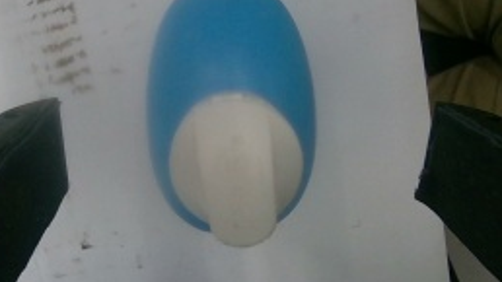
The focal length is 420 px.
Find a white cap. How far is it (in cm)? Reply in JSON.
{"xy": [236, 158], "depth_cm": 9.4}
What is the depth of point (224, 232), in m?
0.095
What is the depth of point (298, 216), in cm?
30.3
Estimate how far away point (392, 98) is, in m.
0.288
